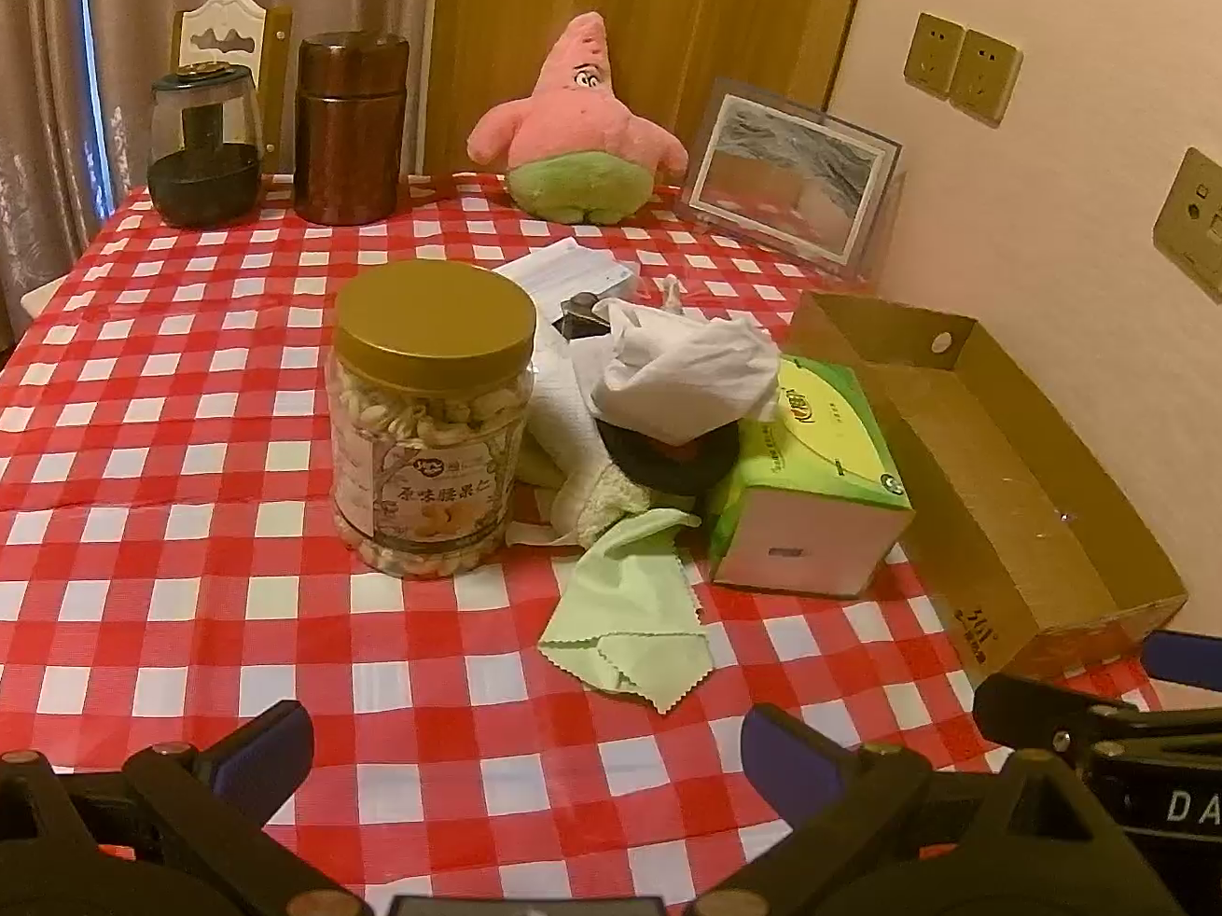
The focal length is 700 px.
To shift the view from the pink starfish plush toward the brown canister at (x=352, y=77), should the camera pan left or right?
left
A person stands in front of the camera, facing it. Which of their hands, left or right, is nearer to the brown canister?
right
In a depth map where nearer surfaces are rendered brighter, which of the nut jar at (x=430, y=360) or the brown canister would appear darker?
the brown canister
Does `assert z(the nut jar) <= z(the brown canister)` pass, with z the distance along the camera's optical axis?
yes
Rotate this image 180 degrees: would the brown canister then appear higher than the nut jar?
no
